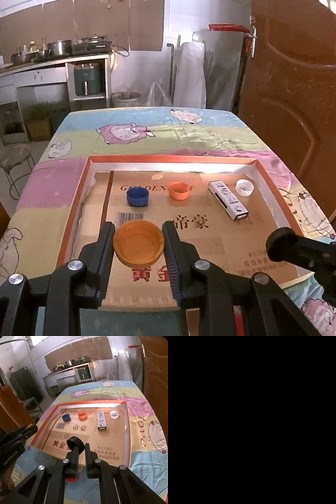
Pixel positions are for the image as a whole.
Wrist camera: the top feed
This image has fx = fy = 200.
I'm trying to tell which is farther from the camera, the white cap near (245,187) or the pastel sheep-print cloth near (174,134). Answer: pastel sheep-print cloth
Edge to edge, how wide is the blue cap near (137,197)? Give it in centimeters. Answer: 3.1
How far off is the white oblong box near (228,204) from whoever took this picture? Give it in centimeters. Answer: 25.6
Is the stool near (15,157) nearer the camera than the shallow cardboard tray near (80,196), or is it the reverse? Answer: shallow cardboard tray
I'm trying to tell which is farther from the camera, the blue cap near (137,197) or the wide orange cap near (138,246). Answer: blue cap
